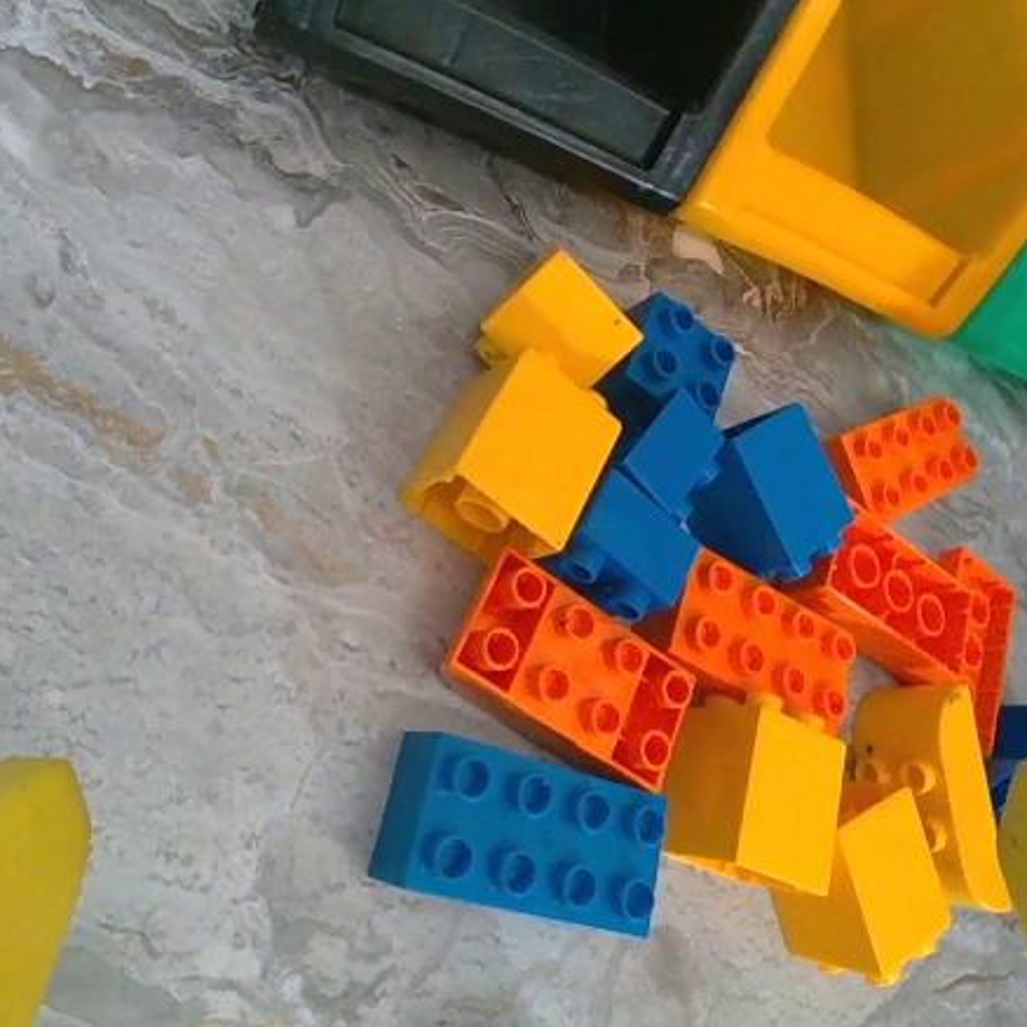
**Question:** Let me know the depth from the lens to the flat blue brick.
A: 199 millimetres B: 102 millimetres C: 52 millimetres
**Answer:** A

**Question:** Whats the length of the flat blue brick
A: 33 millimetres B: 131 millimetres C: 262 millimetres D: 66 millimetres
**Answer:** D

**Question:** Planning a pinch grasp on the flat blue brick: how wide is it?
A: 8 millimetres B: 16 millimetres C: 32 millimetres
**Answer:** C

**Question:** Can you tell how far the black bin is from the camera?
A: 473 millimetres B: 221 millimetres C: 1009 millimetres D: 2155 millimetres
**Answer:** B

